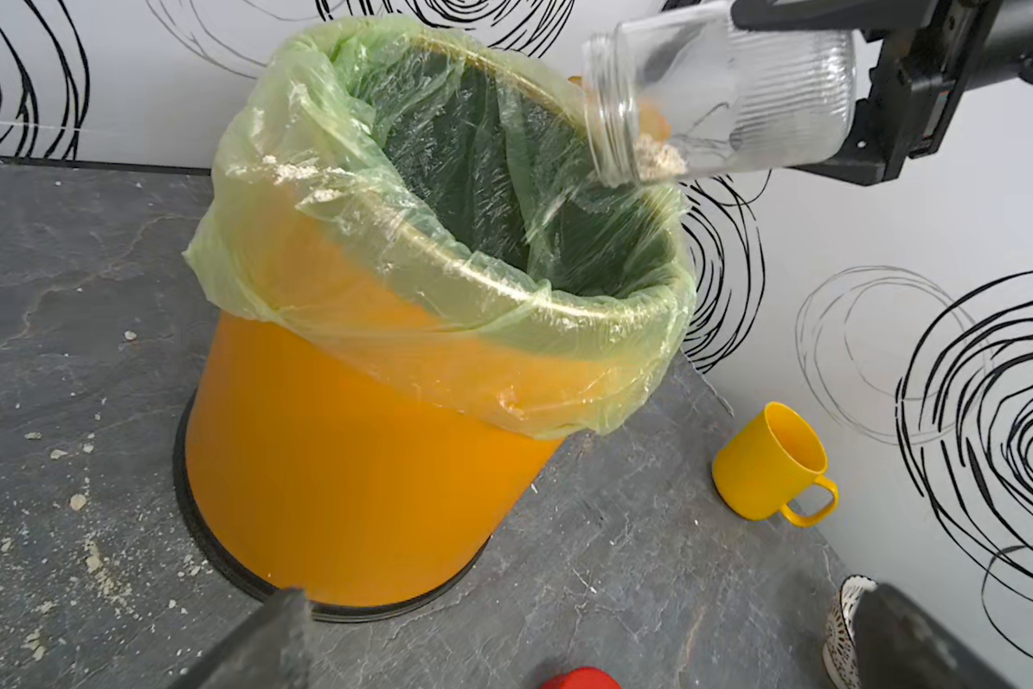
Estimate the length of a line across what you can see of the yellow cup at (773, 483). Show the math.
Real span ≈ 11.1 cm
Endpoints: (742, 515), (818, 439)
Apparent span = √((818 − 742)² + (515 − 439)²) = 107 px
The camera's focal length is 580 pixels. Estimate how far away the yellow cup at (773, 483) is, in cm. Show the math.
Distance = focal length × real span / apparent span = 580 × 11.1 / 107 = 60.2 cm
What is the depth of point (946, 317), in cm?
64.0
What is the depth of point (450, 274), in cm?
21.8
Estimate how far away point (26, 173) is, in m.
0.46
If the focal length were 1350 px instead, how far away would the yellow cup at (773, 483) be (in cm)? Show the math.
Distance = focal length × real span / apparent span = 1350 × 11.1 / 107 = 140.0 cm
